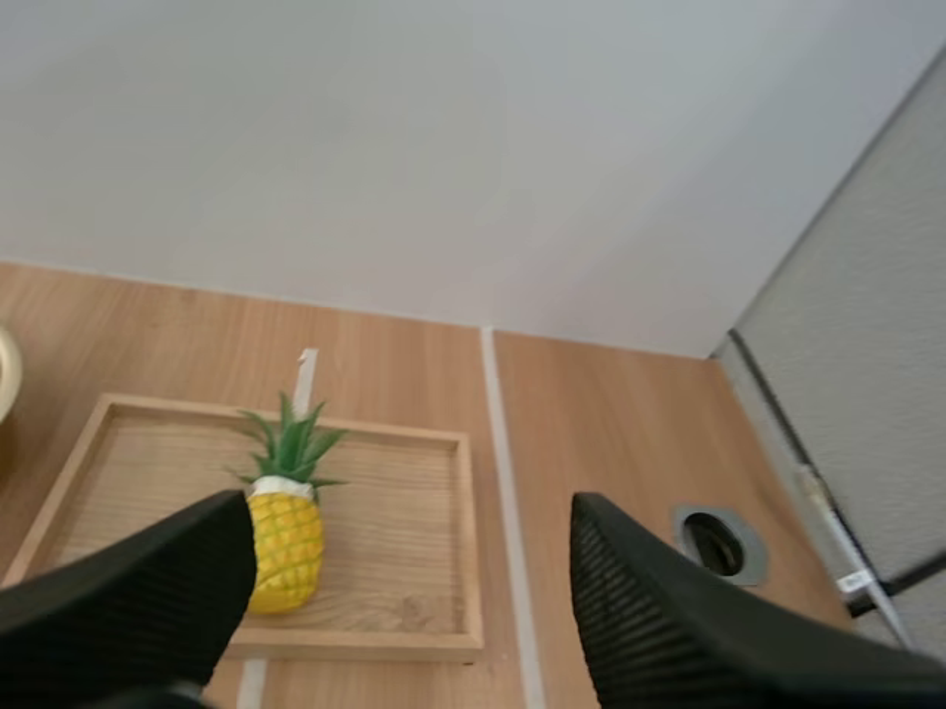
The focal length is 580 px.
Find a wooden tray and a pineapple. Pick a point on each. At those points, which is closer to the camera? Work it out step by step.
Wooden tray: pixel (399, 582), depth: about 36.9 cm
Pineapple: pixel (284, 498), depth: about 33.3 cm
Comparison: 33.3 < 36.9
Closer to the camera: pineapple
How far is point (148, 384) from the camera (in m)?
0.434
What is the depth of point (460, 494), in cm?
41.4
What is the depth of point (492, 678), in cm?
34.9
